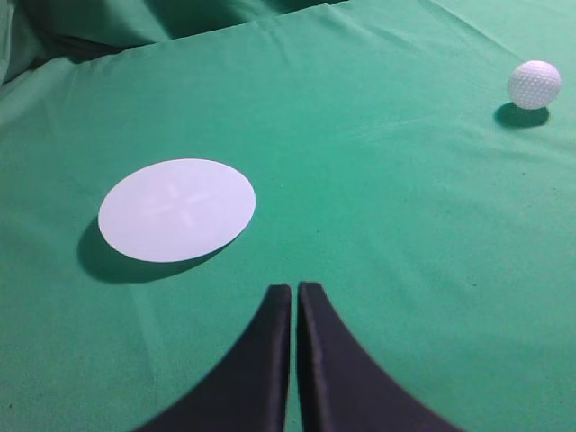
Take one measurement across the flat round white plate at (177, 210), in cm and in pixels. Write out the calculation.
True size ≈ 11.9 cm
Edge pixels: (98, 220), (254, 200)
Size in the image = √((254 - 98)² + (220 - 200)²) = 157 px
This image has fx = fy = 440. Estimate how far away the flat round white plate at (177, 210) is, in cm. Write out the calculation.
Distance = focal length · true size / size in the image = 440 · 11.9 / 157 = 33.4 cm
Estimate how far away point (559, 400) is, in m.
0.209
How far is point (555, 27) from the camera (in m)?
0.501
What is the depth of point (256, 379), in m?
0.074
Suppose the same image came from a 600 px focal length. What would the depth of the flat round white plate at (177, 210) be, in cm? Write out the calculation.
Distance = focal length · true size / size in the image = 600 · 11.9 / 157 = 45.5 cm
